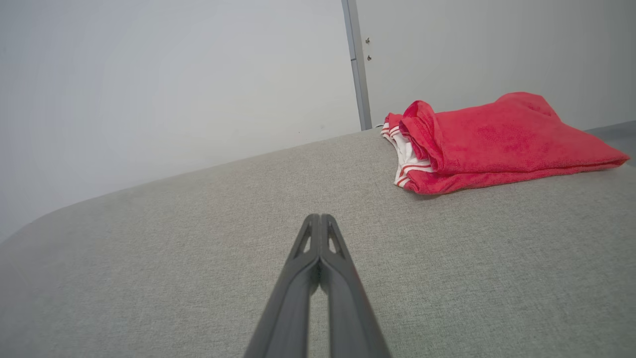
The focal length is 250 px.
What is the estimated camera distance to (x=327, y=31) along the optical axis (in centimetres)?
52.6

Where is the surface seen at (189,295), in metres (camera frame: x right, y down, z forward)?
(-0.120, 0.108, 0.226)

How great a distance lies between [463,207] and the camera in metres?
0.236

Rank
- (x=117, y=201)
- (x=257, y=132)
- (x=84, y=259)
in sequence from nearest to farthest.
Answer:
(x=84, y=259) → (x=117, y=201) → (x=257, y=132)

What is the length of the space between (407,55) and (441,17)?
4.37 inches

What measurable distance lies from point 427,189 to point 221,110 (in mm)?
524

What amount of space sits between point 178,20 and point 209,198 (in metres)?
0.396

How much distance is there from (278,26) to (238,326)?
0.549 meters

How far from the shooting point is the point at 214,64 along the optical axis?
1.782 feet

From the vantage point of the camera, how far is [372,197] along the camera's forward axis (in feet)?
0.899

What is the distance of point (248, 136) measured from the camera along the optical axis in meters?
0.637

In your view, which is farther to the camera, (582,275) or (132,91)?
(132,91)

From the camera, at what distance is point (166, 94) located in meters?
0.567

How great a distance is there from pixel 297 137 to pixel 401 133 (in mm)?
358

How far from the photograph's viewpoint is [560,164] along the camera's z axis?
0.800 feet

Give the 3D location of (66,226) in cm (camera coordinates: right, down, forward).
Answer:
(-45.6, 8.5, 42.3)

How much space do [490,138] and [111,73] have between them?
73.1cm

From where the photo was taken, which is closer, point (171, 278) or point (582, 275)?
point (582, 275)

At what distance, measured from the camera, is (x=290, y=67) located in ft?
1.840

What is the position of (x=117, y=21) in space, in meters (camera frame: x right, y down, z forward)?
(-0.403, -0.319, 0.468)

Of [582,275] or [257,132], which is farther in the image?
[257,132]

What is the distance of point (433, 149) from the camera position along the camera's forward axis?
28.0cm

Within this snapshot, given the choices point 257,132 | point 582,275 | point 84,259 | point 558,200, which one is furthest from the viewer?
point 257,132
